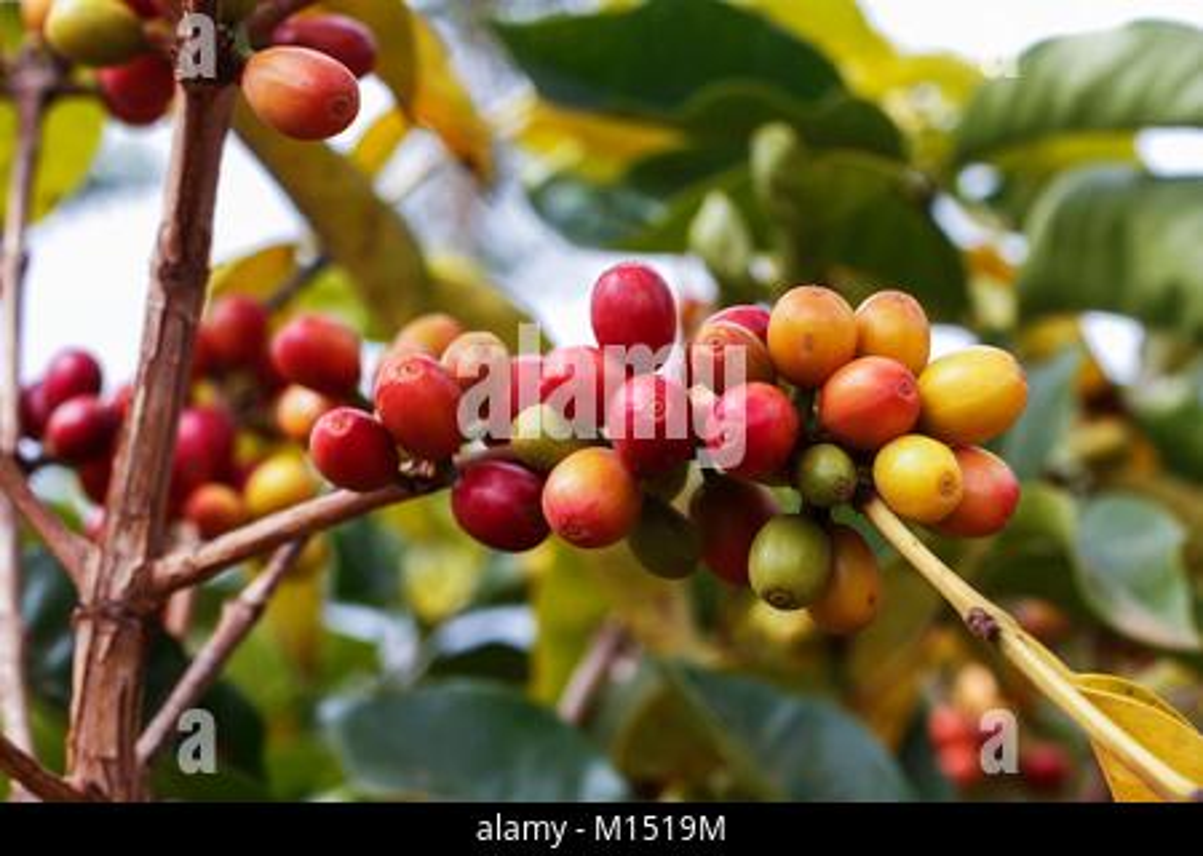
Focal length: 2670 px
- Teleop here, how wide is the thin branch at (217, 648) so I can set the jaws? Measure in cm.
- 0.4 cm
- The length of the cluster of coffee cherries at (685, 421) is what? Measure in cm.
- 9.5 cm
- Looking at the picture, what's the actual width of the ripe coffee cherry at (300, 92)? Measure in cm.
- 1.2 cm
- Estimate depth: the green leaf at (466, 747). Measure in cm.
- 52.4 cm
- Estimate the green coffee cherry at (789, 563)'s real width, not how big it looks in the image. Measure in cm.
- 1.3 cm
